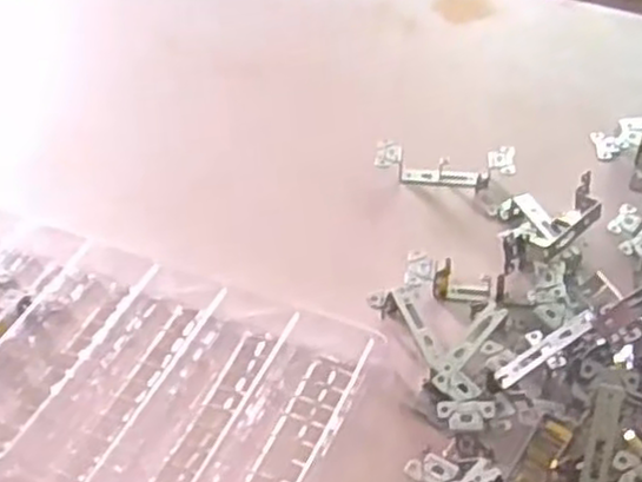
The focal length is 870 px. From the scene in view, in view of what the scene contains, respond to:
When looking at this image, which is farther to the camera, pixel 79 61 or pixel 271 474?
pixel 79 61

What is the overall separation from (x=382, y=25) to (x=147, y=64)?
0.23 meters

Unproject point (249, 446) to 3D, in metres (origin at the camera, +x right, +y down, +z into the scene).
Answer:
(-0.042, 0.120, 0.515)

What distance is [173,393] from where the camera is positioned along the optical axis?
0.55 metres

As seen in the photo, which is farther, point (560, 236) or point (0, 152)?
point (0, 152)

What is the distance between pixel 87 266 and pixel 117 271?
0.02 meters

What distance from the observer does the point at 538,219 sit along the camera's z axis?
2.037 ft

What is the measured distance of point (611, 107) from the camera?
72.7cm

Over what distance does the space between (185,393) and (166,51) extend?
0.39 meters

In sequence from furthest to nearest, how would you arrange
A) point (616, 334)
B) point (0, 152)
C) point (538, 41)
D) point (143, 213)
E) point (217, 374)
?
point (538, 41)
point (0, 152)
point (143, 213)
point (217, 374)
point (616, 334)

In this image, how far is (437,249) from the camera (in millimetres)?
626

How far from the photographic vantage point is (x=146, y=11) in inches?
35.73

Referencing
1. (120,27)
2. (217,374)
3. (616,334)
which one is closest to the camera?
(616,334)

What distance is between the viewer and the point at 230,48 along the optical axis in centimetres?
83.2

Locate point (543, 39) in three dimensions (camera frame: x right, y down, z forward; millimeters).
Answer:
(208, -189, 805)

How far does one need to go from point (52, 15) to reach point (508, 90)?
0.47m

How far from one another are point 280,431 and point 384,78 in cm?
37.0

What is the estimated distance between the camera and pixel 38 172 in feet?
2.28

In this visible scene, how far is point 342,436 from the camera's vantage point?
1.709 ft

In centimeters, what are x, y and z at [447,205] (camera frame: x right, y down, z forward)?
(9.7, -2.7, 66.4)

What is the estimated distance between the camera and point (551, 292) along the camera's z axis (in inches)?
22.24

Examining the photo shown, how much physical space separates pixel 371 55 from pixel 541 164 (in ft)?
0.67
